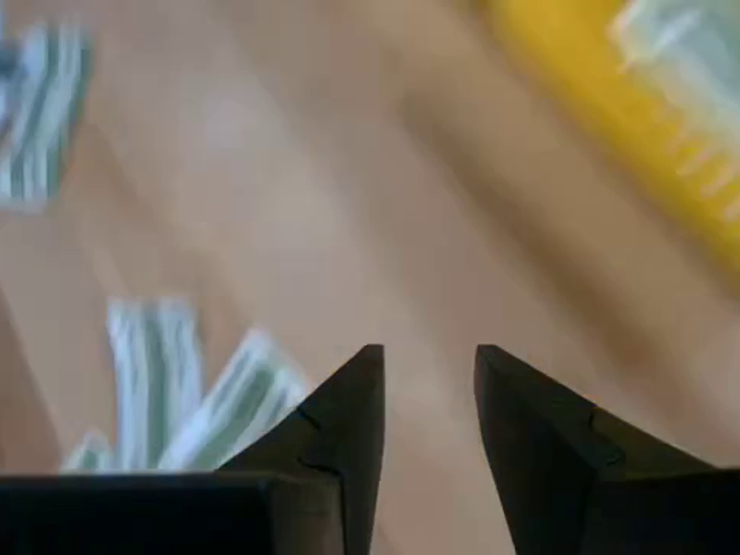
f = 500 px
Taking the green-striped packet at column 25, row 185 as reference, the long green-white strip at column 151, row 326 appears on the right side in the photo.
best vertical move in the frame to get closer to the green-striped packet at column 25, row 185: up
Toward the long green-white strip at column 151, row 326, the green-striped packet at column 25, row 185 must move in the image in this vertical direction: down.
